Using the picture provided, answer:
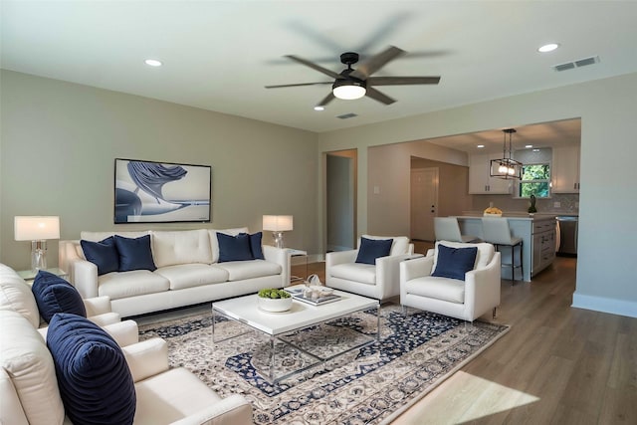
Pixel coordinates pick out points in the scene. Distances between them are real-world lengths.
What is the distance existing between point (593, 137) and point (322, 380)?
13.1ft

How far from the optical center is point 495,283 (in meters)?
3.58

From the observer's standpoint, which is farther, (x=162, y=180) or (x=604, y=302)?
(x=162, y=180)

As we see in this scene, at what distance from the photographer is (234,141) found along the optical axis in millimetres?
5645

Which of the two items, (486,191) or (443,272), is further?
(486,191)

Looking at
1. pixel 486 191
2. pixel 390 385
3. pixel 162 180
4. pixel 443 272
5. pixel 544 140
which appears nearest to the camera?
pixel 390 385

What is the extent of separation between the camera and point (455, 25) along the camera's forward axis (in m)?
2.79

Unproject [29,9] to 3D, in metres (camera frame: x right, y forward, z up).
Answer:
(-2.11, 2.57, 1.48)

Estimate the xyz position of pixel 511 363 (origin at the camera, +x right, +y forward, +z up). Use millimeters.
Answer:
(1460, 2674, -1147)

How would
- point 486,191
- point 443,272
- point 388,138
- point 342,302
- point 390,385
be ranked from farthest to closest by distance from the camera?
point 486,191
point 388,138
point 443,272
point 342,302
point 390,385

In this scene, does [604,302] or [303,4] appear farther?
[604,302]

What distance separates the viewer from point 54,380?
42.0 inches

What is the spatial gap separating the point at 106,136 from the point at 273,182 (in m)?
2.61

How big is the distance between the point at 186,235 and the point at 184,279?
87 centimetres

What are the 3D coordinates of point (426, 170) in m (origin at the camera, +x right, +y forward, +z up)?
(3.15, 10.28, 1.22)

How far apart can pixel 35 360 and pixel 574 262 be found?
8501 millimetres

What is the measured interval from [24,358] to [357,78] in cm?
286

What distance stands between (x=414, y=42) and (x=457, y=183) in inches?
306

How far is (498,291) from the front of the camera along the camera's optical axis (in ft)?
12.0

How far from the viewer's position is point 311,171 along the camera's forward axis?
22.6 feet

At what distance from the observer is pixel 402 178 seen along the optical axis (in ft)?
25.0

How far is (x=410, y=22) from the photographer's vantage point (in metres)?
2.74

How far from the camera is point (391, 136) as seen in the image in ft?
19.3
